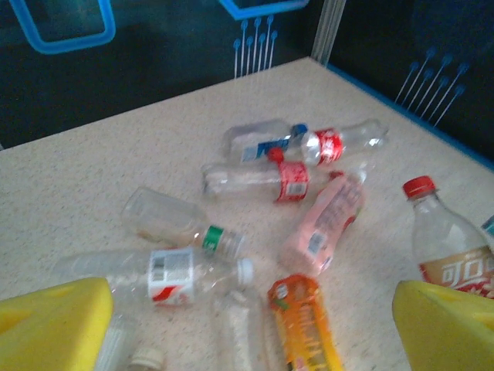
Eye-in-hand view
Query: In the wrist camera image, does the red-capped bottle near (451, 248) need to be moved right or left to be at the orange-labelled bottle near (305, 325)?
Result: left
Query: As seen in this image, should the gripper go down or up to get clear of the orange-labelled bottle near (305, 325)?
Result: up
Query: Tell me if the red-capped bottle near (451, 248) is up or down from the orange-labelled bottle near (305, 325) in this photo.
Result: up
